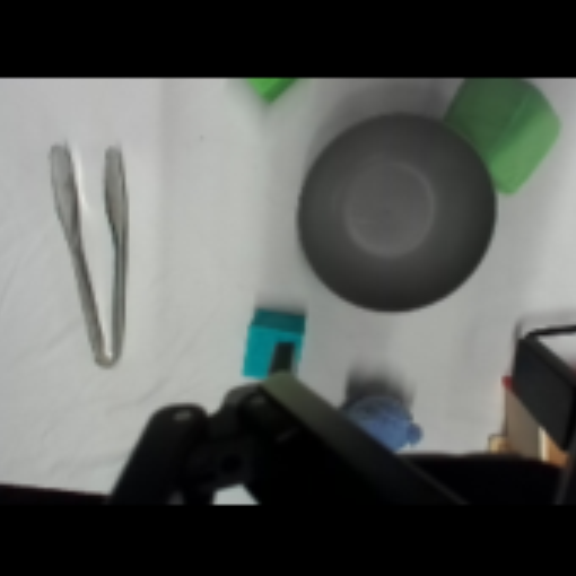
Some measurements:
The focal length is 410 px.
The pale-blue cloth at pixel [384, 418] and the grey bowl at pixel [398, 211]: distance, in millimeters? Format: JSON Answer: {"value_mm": 210}
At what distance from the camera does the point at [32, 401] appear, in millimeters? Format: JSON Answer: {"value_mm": 512}
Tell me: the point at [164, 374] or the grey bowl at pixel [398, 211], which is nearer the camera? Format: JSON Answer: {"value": "grey bowl at pixel [398, 211]"}
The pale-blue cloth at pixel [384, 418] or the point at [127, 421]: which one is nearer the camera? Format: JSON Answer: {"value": "pale-blue cloth at pixel [384, 418]"}
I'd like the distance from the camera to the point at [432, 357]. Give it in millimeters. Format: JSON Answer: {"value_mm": 455}
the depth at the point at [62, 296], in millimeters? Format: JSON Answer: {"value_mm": 475}
